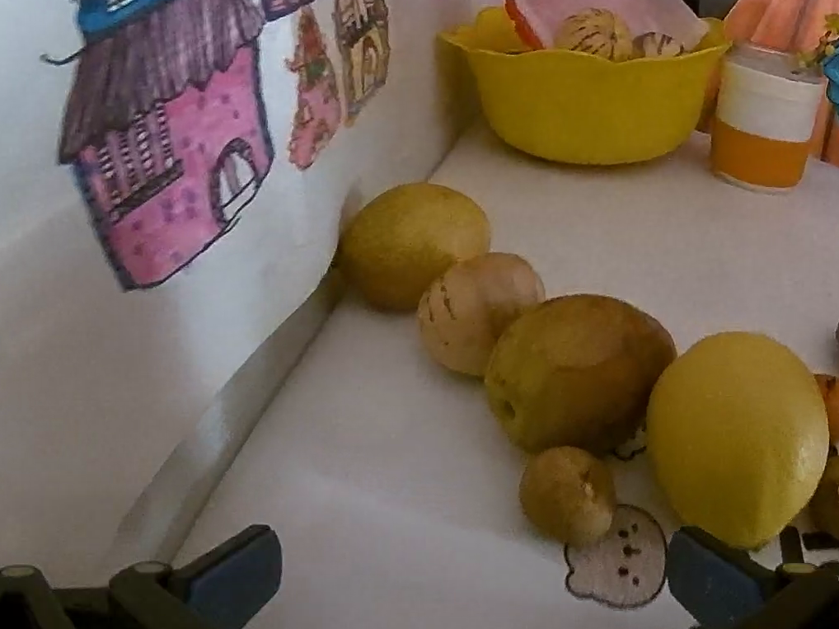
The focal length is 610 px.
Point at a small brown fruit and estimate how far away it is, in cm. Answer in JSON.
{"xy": [568, 496], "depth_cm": 16.6}
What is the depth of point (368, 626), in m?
0.155
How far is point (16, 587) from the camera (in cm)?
7.5
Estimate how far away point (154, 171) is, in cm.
13.2
